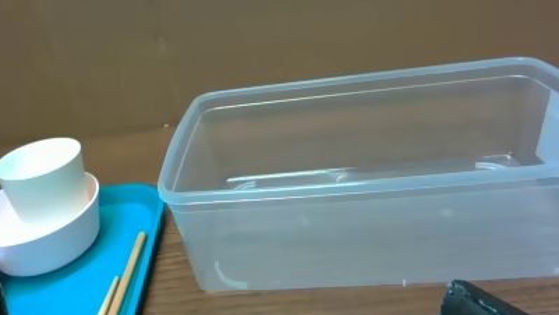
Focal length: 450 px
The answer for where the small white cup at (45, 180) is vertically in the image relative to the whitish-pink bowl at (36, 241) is up.
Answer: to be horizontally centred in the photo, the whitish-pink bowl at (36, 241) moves right.
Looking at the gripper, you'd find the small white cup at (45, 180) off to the left in this shot.
